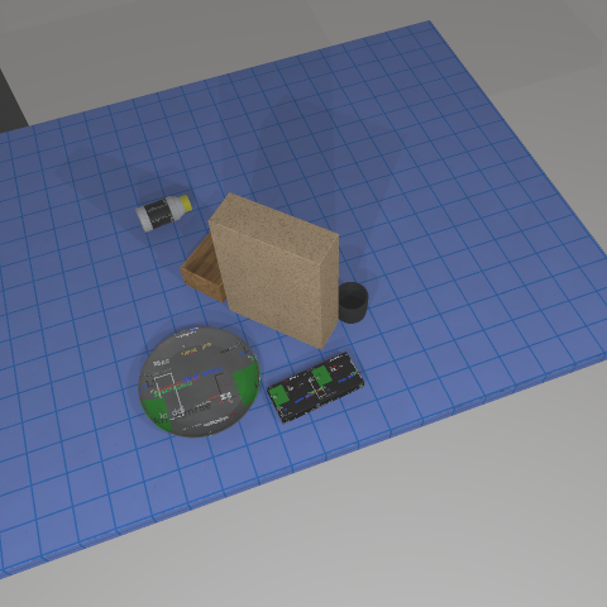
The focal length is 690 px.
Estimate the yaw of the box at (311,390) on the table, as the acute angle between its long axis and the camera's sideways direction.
approximately 26°
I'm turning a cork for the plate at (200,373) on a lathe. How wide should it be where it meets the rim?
approximately 18.4 cm
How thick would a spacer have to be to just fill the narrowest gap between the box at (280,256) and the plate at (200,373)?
approximately 4.4 cm
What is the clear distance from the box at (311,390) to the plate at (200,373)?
approximately 1.0 cm
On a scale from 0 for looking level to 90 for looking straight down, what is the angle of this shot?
approximately 57°
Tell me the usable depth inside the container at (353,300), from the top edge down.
approximately 4.1 cm
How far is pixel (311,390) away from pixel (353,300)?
approximately 18.3 cm
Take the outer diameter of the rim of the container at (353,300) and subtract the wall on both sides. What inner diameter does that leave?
approximately 5.0 cm
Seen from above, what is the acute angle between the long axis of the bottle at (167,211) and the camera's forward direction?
approximately 68°
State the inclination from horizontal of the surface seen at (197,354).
approximately 0°
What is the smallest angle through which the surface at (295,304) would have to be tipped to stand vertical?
approximately 0°
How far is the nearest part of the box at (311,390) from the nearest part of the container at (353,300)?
approximately 6.0 cm
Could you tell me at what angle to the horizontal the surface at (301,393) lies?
approximately 0°
